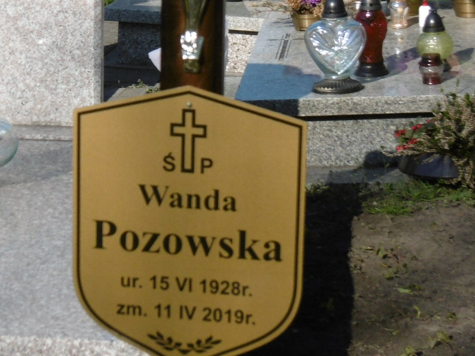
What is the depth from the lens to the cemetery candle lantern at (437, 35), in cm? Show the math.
Edge pixels: (431, 10), (445, 60)
Real span across the line of sight ≈ 15.1 cm
Span in pixels = √((445 − 431)² + (60 − 10)²) = 52 px
Focal length ≈ 2020 px
Distance from the camera = focal length × real span / span in pixels = 2020 × 15.1 / 52 = 586.6 cm
